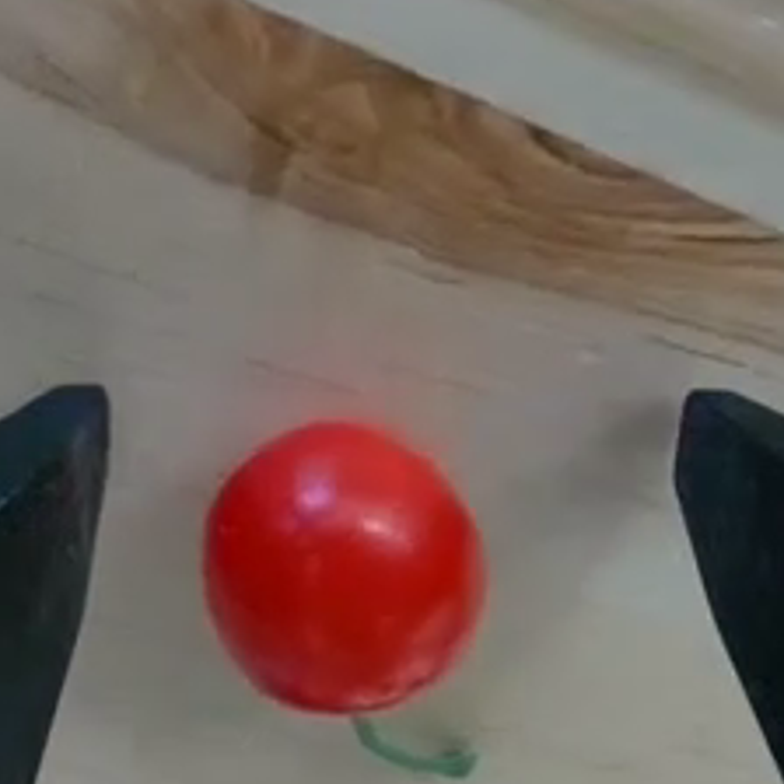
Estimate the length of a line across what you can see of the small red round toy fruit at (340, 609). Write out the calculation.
Physical span ≈ 2.7 cm
Edge pixels: (331, 716), (357, 423)
Apparent span = √((357 − 331)² + (716 − 423)²) = 294 px
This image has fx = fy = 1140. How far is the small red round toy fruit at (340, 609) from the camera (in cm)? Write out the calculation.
Distance = focal length × physical span ÷ apparent span = 1140 × 2.7 ÷ 294 = 10.5 cm
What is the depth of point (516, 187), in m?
0.099
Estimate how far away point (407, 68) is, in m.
0.094
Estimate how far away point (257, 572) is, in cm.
10.3
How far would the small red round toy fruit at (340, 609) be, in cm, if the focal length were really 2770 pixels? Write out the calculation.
Distance = focal length × physical span ÷ apparent span = 2770 × 2.7 ÷ 294 = 25.4 cm
